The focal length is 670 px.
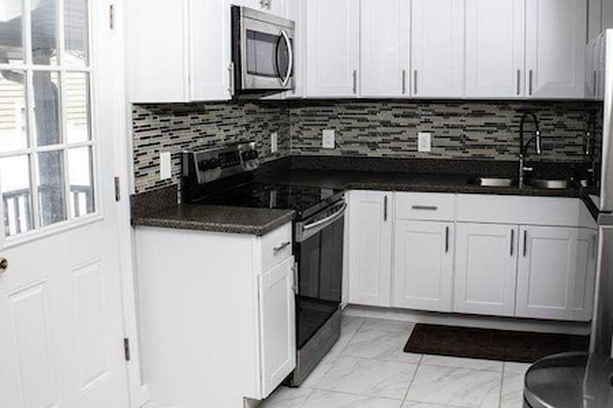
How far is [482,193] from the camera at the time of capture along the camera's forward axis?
3834mm

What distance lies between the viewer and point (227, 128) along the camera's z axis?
3.87 m

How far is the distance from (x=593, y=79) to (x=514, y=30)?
1.14m

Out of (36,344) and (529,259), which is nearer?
(36,344)

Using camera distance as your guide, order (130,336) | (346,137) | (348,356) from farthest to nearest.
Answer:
1. (346,137)
2. (348,356)
3. (130,336)

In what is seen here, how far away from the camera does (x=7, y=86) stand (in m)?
2.33

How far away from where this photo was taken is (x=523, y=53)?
396 centimetres

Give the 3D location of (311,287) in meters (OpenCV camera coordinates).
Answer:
(0.03, 0.42, 3.39)

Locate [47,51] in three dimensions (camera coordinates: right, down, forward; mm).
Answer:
(-958, -566, 2492)

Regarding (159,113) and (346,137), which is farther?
(346,137)

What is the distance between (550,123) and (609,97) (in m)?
1.76

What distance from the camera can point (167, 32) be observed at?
9.30 feet

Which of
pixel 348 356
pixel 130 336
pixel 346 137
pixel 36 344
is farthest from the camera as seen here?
pixel 346 137

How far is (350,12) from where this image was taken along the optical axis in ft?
13.7

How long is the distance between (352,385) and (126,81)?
70.2 inches

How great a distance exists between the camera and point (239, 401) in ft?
9.72

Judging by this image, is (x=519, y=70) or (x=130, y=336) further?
(x=519, y=70)

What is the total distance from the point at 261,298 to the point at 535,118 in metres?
2.40

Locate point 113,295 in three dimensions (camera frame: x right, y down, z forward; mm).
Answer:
(-821, 389, 2914)

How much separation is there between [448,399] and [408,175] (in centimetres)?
166

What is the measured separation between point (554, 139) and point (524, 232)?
81 centimetres

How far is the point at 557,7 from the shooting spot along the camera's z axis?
387cm

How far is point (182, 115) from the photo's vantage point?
3.36 meters
